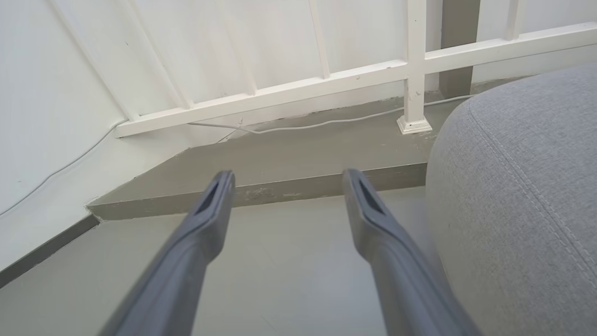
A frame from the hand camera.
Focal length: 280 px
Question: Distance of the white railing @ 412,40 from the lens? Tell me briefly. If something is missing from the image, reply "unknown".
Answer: 0.587 metres or so.

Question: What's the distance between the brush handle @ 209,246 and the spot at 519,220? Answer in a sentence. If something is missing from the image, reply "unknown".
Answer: unknown

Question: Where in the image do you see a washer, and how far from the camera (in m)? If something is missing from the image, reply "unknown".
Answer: unknown

